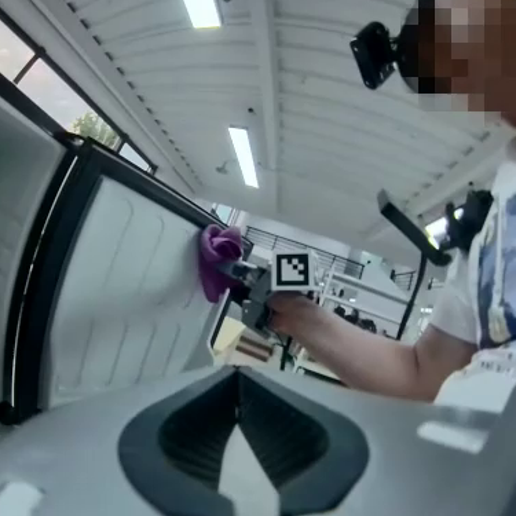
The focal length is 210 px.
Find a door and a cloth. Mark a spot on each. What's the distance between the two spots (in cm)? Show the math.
Door: pixel (135, 293), depth ≈ 30.6 cm
Cloth: pixel (218, 259), depth ≈ 36.6 cm
Difference in the image plane ≈ 13.8 cm
Depth difference = 36.6 - 30.6 = 6.0 cm
Straight-line distance = sqrt(difference in the image plane^2 + depth difference^2) = sqrt(13.8^2 + 6.0^2) = 15.0 cm
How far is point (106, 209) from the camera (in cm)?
23.4
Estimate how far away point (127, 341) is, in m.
0.32
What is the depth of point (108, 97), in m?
1.81
